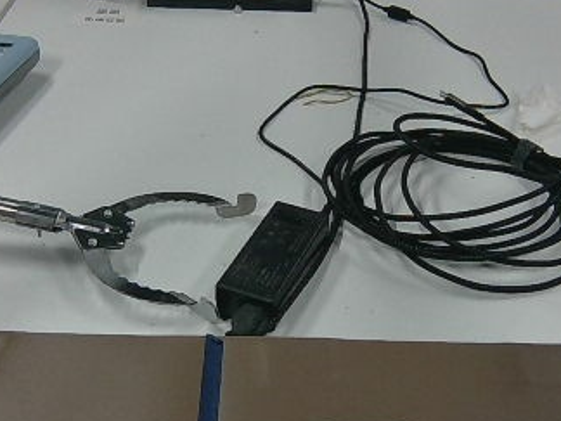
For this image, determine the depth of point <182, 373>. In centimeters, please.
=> 42.9 centimeters
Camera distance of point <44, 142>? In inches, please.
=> 29.1 inches
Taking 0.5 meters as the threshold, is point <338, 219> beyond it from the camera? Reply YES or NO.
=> YES
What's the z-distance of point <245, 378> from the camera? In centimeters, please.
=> 42.6 centimeters
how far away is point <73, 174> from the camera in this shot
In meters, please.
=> 0.700 meters
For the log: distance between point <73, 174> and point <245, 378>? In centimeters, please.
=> 33.9 centimeters
